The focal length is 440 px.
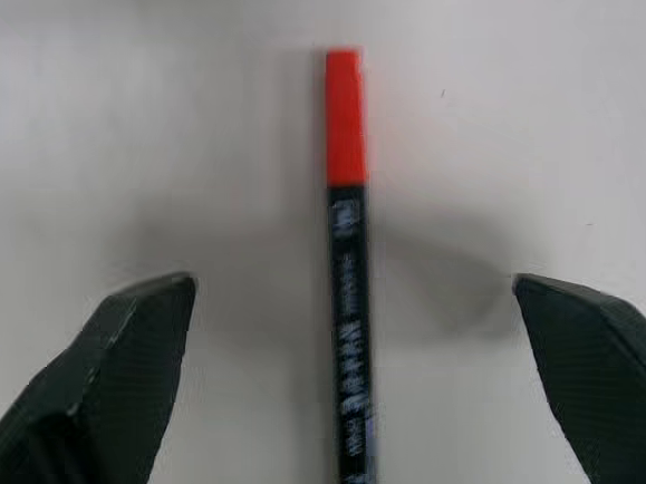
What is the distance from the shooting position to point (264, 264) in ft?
0.364

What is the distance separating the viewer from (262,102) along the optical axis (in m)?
0.113

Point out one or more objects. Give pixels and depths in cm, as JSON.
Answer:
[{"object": "red cap", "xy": [345, 119], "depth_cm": 10.4}]

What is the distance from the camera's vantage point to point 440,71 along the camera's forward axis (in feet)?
0.363

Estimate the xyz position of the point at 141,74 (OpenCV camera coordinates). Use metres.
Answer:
(-0.049, -0.045, 0.116)

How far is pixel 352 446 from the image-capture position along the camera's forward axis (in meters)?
0.101

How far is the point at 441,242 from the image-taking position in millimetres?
108

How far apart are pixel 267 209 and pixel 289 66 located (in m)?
0.037

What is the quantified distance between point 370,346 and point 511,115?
67 mm

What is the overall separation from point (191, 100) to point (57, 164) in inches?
1.59

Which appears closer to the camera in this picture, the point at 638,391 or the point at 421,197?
the point at 638,391

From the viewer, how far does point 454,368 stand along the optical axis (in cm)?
10.5

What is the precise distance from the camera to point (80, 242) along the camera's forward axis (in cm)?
11.4

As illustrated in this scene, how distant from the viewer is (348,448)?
10.2 centimetres

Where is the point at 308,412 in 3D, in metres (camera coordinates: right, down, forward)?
(-0.004, 0.042, 0.109)

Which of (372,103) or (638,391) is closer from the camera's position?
(638,391)

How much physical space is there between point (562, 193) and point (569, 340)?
0.143 feet

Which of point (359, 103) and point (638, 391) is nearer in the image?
point (638, 391)
